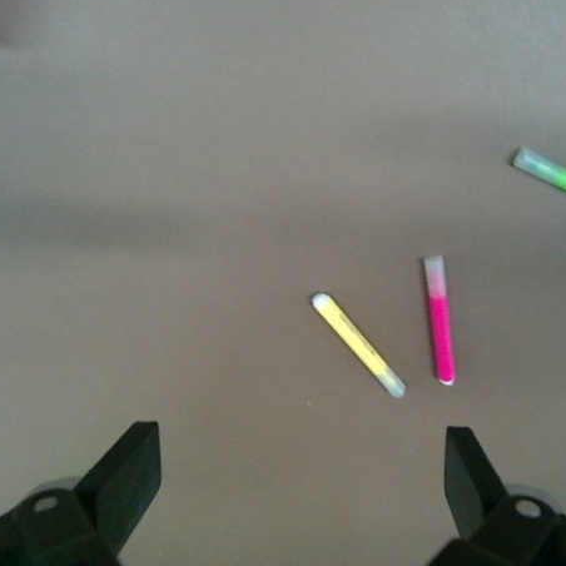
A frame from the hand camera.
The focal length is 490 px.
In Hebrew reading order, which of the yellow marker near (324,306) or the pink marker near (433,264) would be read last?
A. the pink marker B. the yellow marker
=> B
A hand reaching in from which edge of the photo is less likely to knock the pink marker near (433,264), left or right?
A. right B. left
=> B
